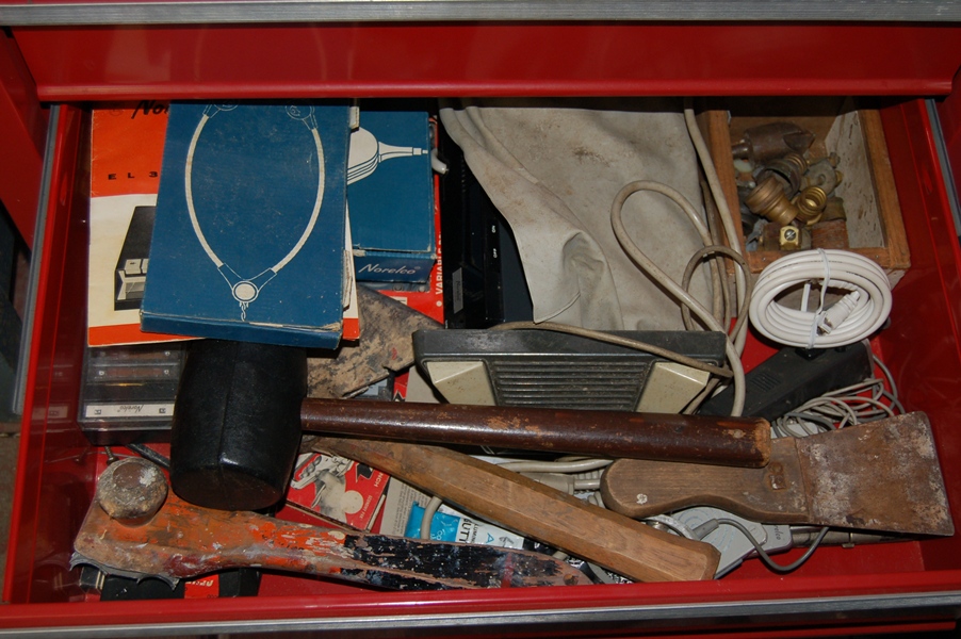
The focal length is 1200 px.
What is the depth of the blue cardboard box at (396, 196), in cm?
80.2
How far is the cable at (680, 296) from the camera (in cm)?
78.3
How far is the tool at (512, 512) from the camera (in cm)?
72.9
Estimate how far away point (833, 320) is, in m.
0.77
